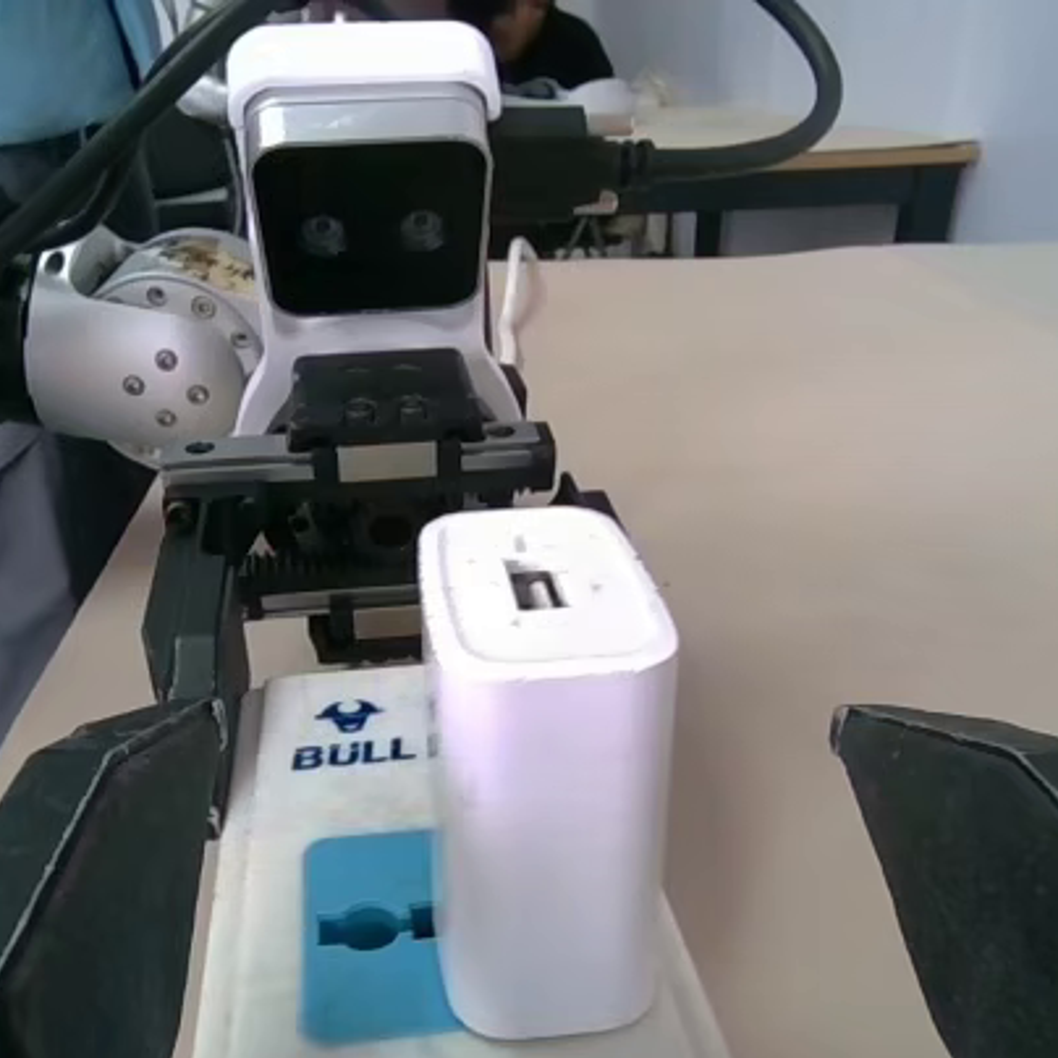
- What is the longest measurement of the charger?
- 58 millimeters
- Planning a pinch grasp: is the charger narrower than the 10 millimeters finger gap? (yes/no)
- no
